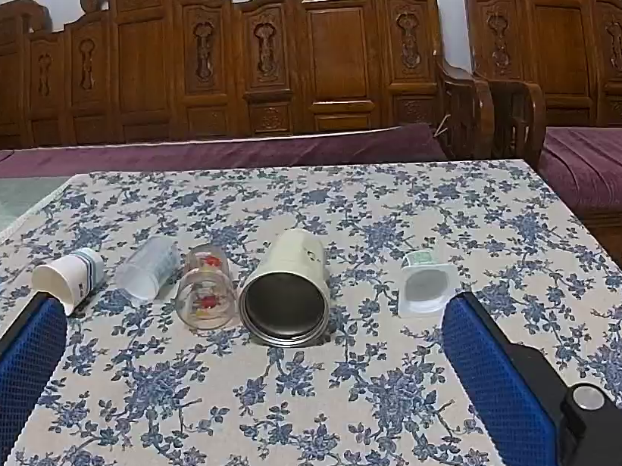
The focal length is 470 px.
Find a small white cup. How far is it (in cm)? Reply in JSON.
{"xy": [153, 265], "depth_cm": 55.7}
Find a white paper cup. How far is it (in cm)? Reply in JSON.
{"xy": [69, 278], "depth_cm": 52.4}
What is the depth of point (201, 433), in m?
0.358
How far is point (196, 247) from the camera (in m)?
0.676
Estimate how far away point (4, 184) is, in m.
1.042
